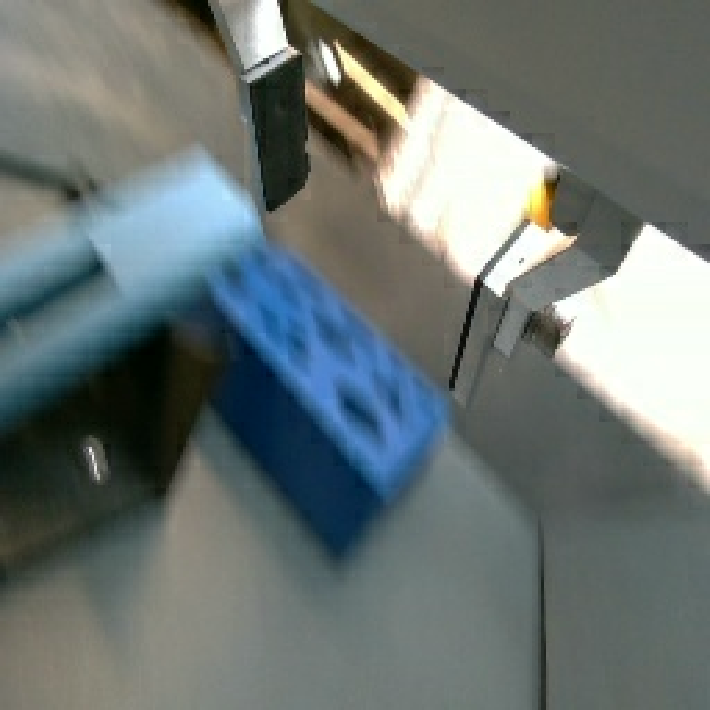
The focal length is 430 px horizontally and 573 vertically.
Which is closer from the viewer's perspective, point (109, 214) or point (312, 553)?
point (109, 214)

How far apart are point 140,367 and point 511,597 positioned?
32.2 centimetres

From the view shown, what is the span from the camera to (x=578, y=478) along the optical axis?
51.7 centimetres

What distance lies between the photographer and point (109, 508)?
185 mm

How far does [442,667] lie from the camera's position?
0.25 m

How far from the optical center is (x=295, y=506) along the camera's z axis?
269 mm

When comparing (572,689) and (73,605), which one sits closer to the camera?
(73,605)

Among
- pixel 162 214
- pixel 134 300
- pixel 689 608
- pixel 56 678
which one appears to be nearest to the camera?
pixel 56 678

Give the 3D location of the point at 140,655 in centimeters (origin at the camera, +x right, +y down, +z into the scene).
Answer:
(-7.7, 8.4, 15.9)

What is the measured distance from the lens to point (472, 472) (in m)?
0.52

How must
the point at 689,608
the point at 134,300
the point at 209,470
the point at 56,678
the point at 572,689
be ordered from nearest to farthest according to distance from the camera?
the point at 56,678, the point at 134,300, the point at 209,470, the point at 572,689, the point at 689,608

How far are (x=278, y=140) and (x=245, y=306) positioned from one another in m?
0.17

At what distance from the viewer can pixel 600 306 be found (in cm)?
56.6

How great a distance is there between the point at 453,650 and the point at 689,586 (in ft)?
0.70

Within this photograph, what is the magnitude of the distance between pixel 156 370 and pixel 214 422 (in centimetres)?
8.4

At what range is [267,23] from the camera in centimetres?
13.2

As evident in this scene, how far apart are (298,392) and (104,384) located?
0.10m

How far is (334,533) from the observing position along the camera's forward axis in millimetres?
259

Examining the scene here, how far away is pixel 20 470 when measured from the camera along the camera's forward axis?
0.567ft

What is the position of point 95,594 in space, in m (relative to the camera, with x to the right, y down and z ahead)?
(-0.096, 0.069, 0.165)

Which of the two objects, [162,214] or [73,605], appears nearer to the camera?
[73,605]

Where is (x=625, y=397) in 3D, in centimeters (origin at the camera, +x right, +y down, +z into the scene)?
(34.9, 4.0, 53.7)

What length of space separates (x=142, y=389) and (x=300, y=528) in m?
0.11
